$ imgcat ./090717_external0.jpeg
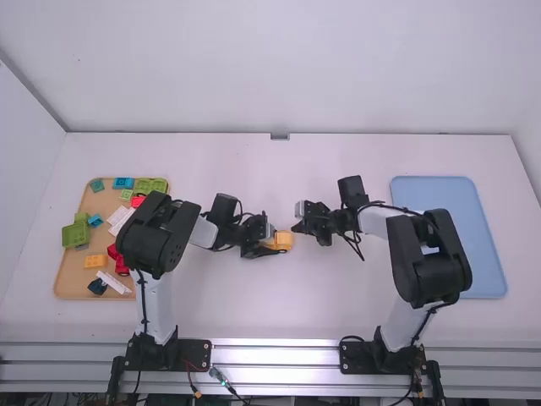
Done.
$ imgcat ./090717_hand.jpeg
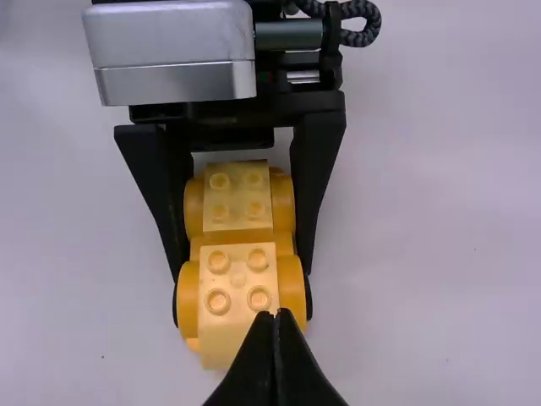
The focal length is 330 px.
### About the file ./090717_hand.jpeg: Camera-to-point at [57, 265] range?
179 millimeters

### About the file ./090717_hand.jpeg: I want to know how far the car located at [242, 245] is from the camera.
144 millimeters

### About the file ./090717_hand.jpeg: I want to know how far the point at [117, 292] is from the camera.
172 millimeters

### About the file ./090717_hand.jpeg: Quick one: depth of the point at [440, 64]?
278 millimeters

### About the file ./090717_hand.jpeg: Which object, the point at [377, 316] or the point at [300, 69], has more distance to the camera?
the point at [377, 316]

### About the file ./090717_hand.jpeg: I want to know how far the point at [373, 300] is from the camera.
173 millimeters

